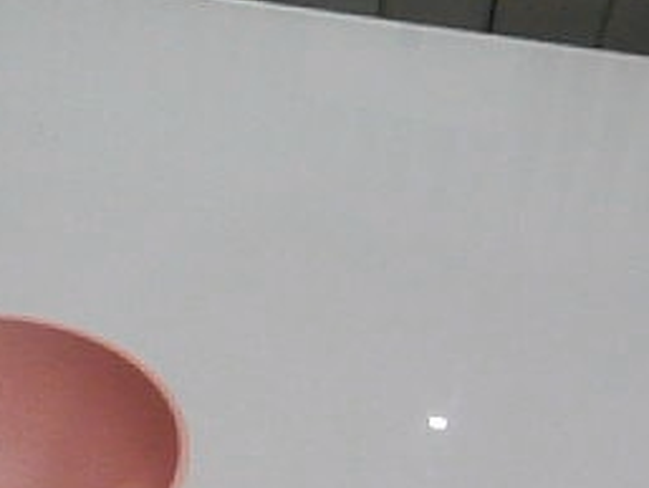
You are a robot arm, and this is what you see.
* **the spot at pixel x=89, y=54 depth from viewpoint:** 30.4in.
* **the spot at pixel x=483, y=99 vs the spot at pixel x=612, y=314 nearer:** The spot at pixel x=612, y=314.
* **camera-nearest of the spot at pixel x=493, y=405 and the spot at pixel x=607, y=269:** The spot at pixel x=493, y=405.
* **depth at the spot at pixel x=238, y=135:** 27.3in.
